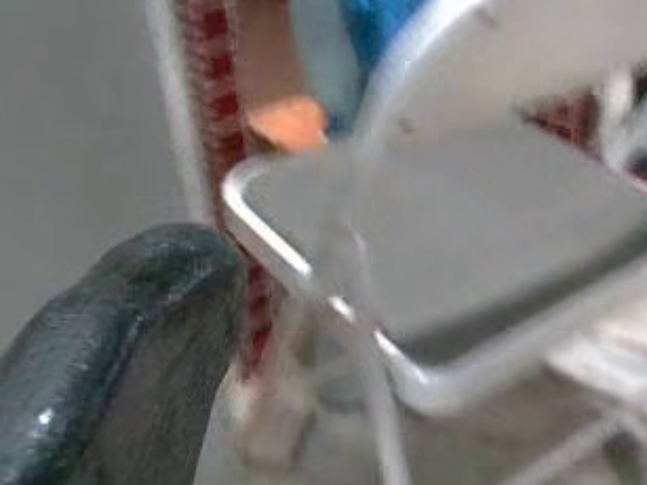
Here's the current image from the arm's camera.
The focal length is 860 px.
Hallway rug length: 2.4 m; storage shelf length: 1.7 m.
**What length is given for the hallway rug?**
2.4 m

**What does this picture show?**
A close, tilted view shows a grey seat with a shiny metal frame, a dark rounded gripper finger at the lower left, and red, orange and blue items behind.

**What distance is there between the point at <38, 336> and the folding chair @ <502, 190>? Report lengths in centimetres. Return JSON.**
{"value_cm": 80.0}

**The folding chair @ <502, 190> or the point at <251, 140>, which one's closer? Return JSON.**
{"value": "folding chair @ <502, 190>"}

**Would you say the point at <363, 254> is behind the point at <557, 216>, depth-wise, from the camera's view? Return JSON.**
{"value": false}

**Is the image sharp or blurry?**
It is blurry, with soft edges and little fine detail.

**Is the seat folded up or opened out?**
It is opened out.

